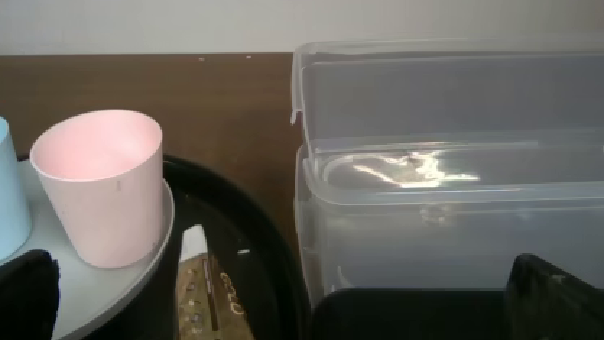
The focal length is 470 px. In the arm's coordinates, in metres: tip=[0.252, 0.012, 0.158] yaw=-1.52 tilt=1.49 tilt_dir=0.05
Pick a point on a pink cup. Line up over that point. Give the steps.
Pink cup: pixel (96, 155)
Going straight down, the gripper lands: below the image
Error right in the image ≈ -0.130 m
Error up in the image ≈ 0.195 m
Image right, in the arm's axes = (cos(yaw), sin(yaw)) = (cos(-1.52), sin(-1.52)) = (0.051, -0.999)
Image up, in the arm's axes = (-sin(yaw), cos(yaw)) = (0.999, 0.051)
Move = error right * image right + error up * image up = -0.130 * (0.051, -0.999) + 0.195 * (0.999, 0.051) = (0.188, 0.140) m
Goal = tip + move = (0.252, 0.012) + (0.188, 0.140) = (0.440, 0.152) m
Distance to move = sqrt(0.188^2 + 0.140^2) = 0.234 m
Lined up before moving (within 0.02 m)? 0.234 >= 0.02, so no
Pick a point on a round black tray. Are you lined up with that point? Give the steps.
Round black tray: pixel (249, 248)
Going straight down, the gripper lands: below the image
Error right in the image ≈ -0.029 m
Error up in the image ≈ 0.168 m
Image right, in the arm's axes = (cos(yaw), sin(yaw)) = (cos(-1.52), sin(-1.52)) = (0.051, -0.999)
Image up, in the arm's axes = (-sin(yaw), cos(yaw)) = (0.999, 0.051)
Move = error right * image right + error up * image up = -0.029 * (0.051, -0.999) + 0.168 * (0.999, 0.051) = (0.166, 0.038) m
Goal = tip + move = (0.252, 0.012) + (0.166, 0.038) = (0.418, 0.050) m
Distance to move = sqrt(0.166^2 + 0.038^2) = 0.170 m
Lined up (within 0.02 m)? 0.170 >= 0.02, so no
